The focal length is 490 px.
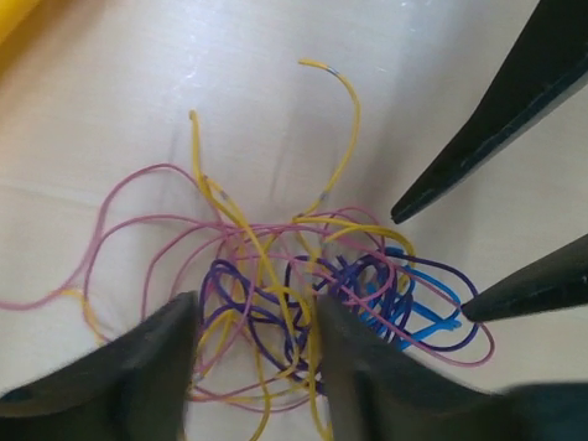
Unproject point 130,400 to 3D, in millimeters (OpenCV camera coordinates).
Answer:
(-29, 32, 83)

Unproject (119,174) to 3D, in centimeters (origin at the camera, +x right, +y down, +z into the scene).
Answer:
(-6.9, -1.8, 18.9)

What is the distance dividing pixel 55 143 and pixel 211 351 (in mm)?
102

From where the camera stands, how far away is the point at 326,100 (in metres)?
0.203

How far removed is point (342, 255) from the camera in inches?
7.96

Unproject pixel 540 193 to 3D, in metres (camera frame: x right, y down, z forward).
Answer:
(0.110, -0.012, 0.220)

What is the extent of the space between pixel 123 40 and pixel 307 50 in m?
0.073

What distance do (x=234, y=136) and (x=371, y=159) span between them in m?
0.058

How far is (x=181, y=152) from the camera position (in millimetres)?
193

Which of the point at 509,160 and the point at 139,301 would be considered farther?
the point at 509,160

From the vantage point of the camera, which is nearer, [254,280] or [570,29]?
[570,29]

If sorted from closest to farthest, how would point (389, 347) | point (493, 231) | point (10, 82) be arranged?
point (389, 347) → point (10, 82) → point (493, 231)

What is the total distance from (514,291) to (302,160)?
103 mm

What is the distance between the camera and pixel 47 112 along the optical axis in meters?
0.184

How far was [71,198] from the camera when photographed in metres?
0.186

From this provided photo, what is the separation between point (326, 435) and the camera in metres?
0.202

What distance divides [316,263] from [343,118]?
6.1 cm

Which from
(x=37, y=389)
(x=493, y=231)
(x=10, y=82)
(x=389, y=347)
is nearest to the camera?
(x=37, y=389)

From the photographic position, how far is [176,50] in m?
0.192

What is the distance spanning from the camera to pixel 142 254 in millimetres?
191

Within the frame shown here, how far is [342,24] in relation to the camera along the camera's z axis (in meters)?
0.203

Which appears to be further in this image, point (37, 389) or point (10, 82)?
point (10, 82)

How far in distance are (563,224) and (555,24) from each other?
6.00 inches
